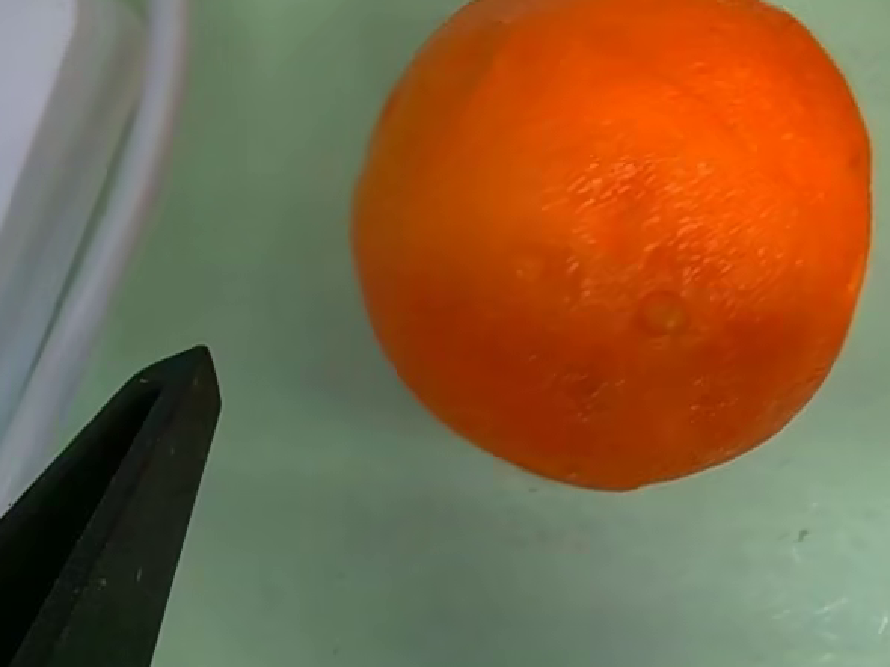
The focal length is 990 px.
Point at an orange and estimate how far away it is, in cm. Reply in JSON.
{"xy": [614, 216], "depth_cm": 12.2}
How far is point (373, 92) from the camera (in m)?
0.19
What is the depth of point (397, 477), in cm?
19.6
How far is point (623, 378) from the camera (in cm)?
12.8
